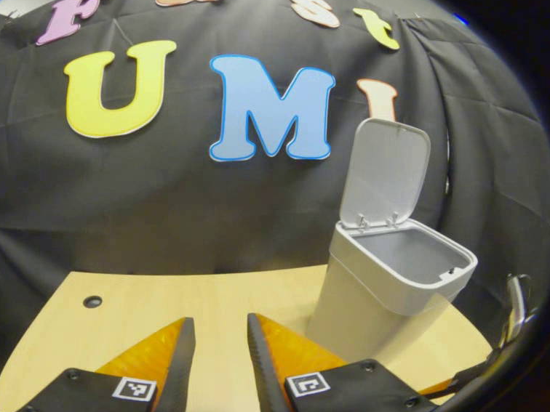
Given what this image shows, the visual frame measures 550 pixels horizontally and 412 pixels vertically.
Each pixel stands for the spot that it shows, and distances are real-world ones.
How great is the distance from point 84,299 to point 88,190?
35.0 cm

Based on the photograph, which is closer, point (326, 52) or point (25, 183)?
point (25, 183)

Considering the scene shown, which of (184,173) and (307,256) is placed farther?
(307,256)

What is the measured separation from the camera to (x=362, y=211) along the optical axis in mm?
401

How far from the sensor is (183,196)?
0.564m

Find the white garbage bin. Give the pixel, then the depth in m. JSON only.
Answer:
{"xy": [389, 290], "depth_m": 0.246}

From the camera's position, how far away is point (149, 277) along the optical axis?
0.601 m

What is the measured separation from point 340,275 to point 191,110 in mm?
523

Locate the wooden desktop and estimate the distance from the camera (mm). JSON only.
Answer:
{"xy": [214, 305], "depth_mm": 542}

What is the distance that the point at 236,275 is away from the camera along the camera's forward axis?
0.691m

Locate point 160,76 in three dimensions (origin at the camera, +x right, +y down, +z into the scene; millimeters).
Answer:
(-261, -380, 451)

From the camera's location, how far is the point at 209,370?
335mm

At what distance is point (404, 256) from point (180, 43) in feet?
2.602

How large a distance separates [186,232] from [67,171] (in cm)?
39.0

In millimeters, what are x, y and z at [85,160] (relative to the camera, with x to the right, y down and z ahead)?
(-470, -140, 438)

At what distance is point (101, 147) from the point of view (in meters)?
0.446

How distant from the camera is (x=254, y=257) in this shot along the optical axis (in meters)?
0.697

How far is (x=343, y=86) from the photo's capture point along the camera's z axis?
624 millimetres
